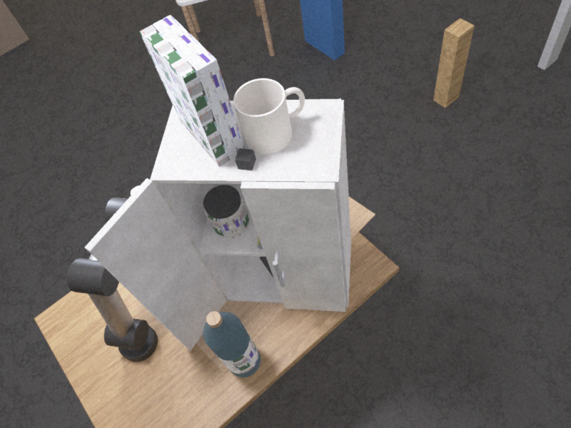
Estimate, in the real 3D scene, the distance from the jar @ <226, 211> to the mug @ <270, 125>. Give it in cm.
=> It's about 28.8 cm.
Camera-to-jar @ <226, 211> range? Give it in cm.
=> Maybe 106.4 cm.
Of the two, the mug @ <270, 125> and point <153, 334>, which is closest to the camera?
=> The mug @ <270, 125> is nearer.
Find the distance between point <116, 267> and the camera. Give it in cm.
=> The camera is 91.6 cm from point <116, 267>.
the depth at the bottle @ <231, 343>? Give it in cm.
=> I'd say 106.7 cm.
Which one is more distant from the lens: the box @ <194, 88> or point <173, 95>?
=> That's point <173, 95>.
